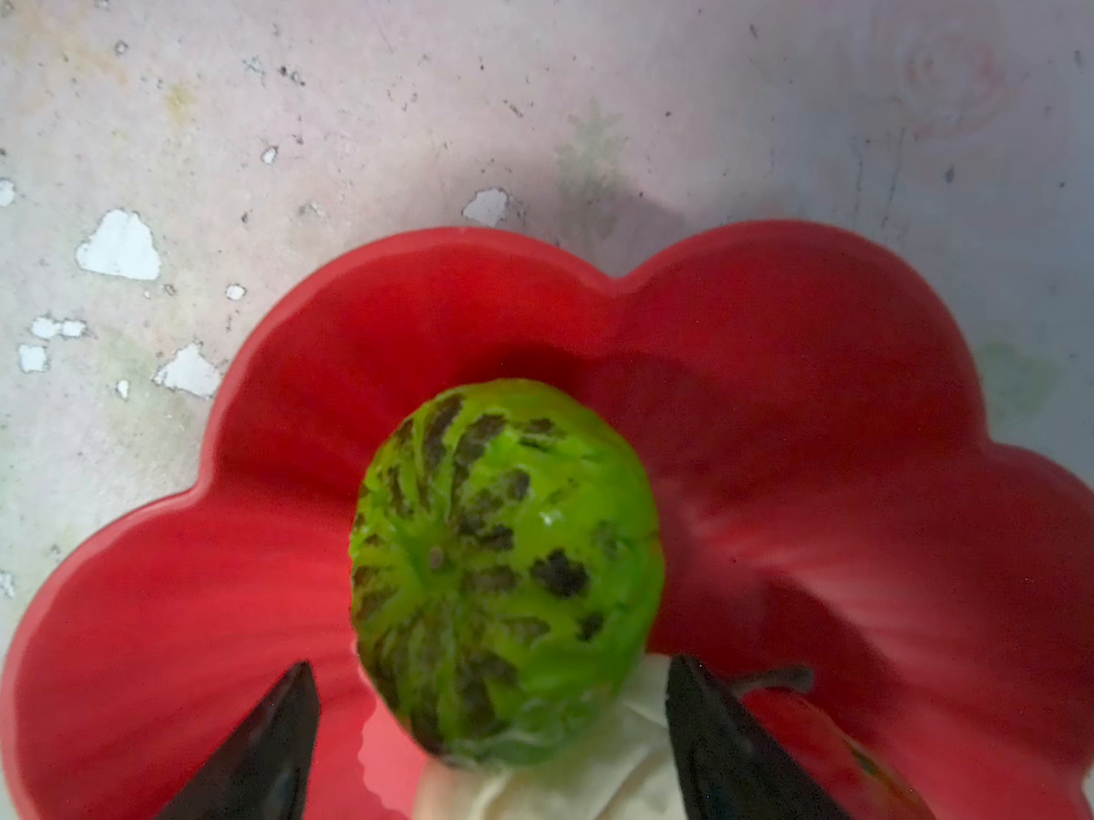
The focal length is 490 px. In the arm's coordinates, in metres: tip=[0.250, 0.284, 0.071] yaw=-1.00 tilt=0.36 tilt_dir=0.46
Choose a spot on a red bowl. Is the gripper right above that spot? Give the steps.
Red bowl: at (884, 549)
Where the gripper would land: (482, 685)
Error right in the picture: about 0.113 m
Error up in the picture: about 0.009 m
Picture right, in the arm's axes = (cos(yaw), sin(yaw)) = (cos(-1.00), sin(-1.00)) = (0.540, -0.841)
Picture up, in the arm's axes = (-sin(yaw), cos(yaw)) = (0.841, 0.540)
Move = error right * picture right + error up * picture up = 0.113 * (0.540, -0.841) + 0.009 * (0.841, 0.540) = (0.069, -0.090) m
Target = tip + move = (0.250, 0.284) + (0.069, -0.090) = (0.319, 0.194) m
Distance to move = sqrt(0.069^2 + (-0.090)^2) = 0.113 m
Lined up (within 0.02 m)? 0.113 >= 0.02, so no
